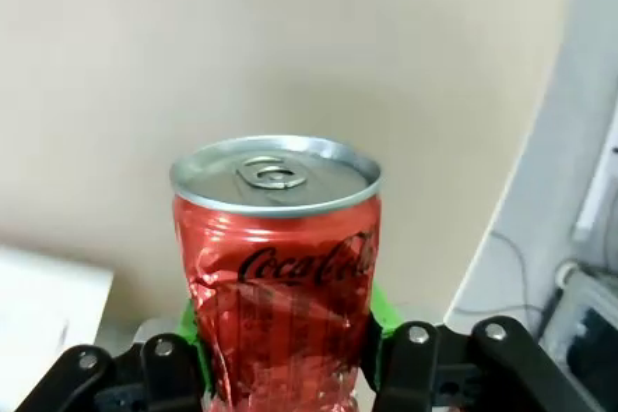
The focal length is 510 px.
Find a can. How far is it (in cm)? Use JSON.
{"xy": [274, 211], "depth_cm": 10.2}
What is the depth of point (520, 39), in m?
0.273
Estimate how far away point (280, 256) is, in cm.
10.3
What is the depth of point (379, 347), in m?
0.113
